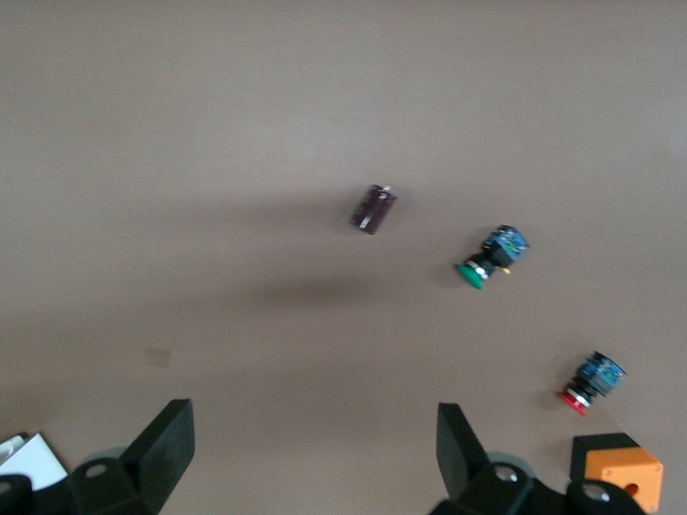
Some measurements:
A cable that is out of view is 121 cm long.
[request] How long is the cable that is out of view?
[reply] 121 cm
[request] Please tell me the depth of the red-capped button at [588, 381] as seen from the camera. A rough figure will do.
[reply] Depth: 523 millimeters.
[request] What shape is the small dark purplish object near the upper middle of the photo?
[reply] Roughly rectangular
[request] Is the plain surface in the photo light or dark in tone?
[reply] Light
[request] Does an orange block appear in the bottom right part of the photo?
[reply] Yes, it does
